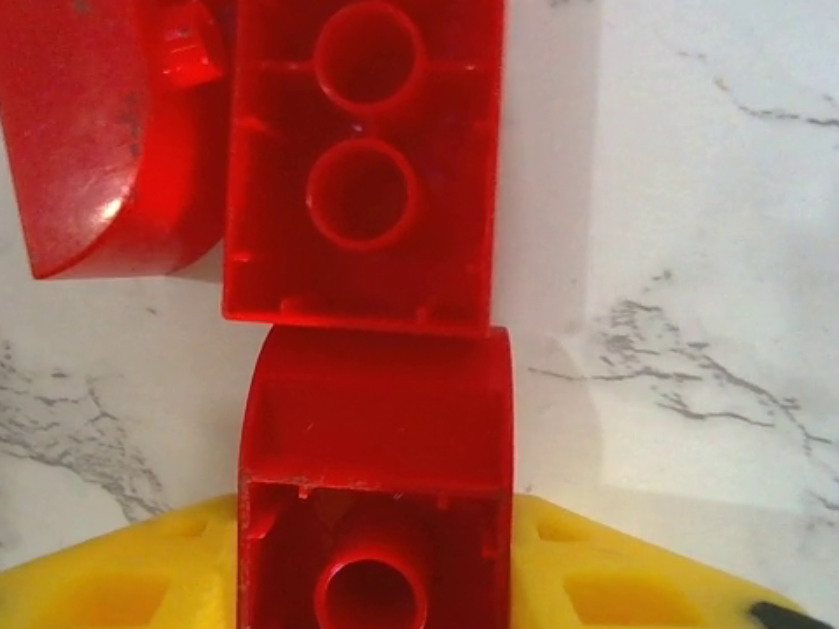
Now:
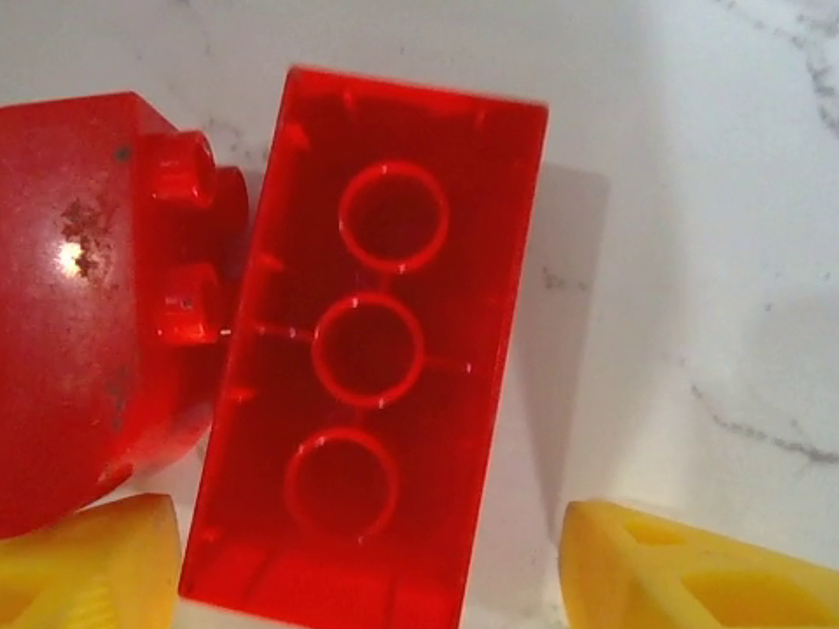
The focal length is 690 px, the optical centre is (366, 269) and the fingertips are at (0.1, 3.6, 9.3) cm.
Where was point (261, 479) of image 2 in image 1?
[284, 203]
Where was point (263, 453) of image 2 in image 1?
[281, 187]
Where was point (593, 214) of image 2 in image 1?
out of view
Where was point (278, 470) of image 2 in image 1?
[300, 193]
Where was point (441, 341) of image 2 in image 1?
[440, 46]
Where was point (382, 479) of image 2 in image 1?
[400, 180]
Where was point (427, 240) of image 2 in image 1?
out of view
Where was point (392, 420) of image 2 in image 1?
[401, 128]
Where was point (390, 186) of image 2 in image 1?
out of view
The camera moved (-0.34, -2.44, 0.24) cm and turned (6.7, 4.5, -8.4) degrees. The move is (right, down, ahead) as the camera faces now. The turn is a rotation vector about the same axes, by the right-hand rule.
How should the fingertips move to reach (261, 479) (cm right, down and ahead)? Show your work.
Match in image 1: (284, 203)
Lens distortion: small
With the camera's turn undone = (284, 203) rotated by (-6.7, -4.5, 8.4) degrees = (234, 268)
Parallax in y = 268 - 479 = -211 px
Pixels from centre = 268 - 269 = -1 px
Depth = (focal length × move down - pixels from centre × move ahead) / parallax = (690 × (-2.44) - (-1) × 0.24) / (-211) = (-1683.6 - (-0.24)) / (-211) = -1683.36 / (-211) = 8.0 cm
Right of the camera = (x - centre x) × depth / focal length = (261 - 366) × 8.0 / 690 = -1.2 cm
Down from the camera = (y - centre y) × depth / focal length = (479 - 269) × 8.0 / 690 = 2.4 cm
From the fingertips = (right, down, depth) - fingertips = (-1.2, 2.4, 8.0) - (0.1, 3.6, 9.3) = (-1.3, -1.2, -1.3) cm
Between the fingers? maybe
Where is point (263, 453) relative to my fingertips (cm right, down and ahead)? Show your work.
Match in image 1: (281, 187)
Lens distortion: small
With the camera's turn undone = (281, 187) rotated by (-6.7, -4.5, 8.4) degrees = (233, 252)
Parallax in y = 252 - 453 = -201 px
Pixels from centre = 252 - 269 = -17 px
Depth = (focal length × move down - pixels from centre × move ahead) / parallax = (690 × (-2.44) - (-17) × 0.24) / (-201) = (-1683.6 - (-4.08)) / (-201) = -1679.52 / (-201) = 8.4 cm
Right of the camera = (x - centre x) × depth / focal length = (263 - 366) × 8.4 / 690 = -1.3 cm
Down from the camera = (y - centre y) × depth / focal length = (453 - 269) × 8.4 / 690 = 2.2 cm
From the fingertips = (right, down, depth) - fingertips = (-1.3, 2.2, 8.4) - (0.1, 3.6, 9.3) = (-1.4, -1.4, -0.9) cm
Between the fingers? maybe
